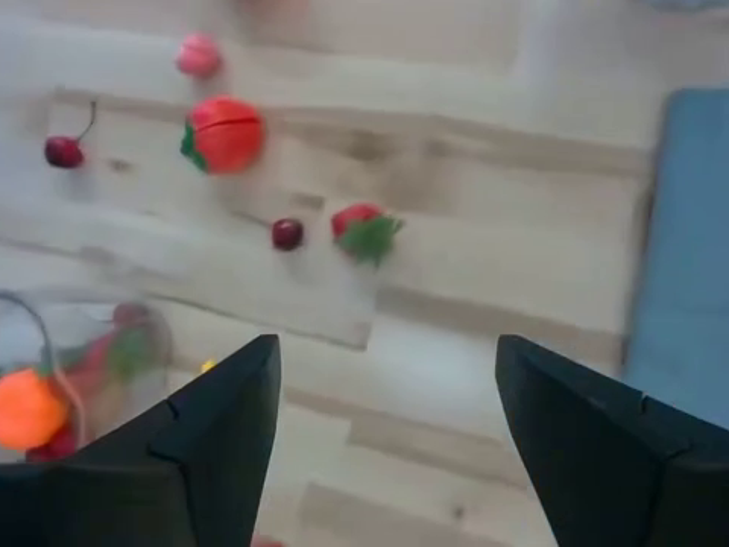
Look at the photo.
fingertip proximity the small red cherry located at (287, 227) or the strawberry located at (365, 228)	strawberry
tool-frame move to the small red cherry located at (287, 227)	left 50 mm, down 24 mm, forward 192 mm
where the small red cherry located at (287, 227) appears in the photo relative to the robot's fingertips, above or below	above
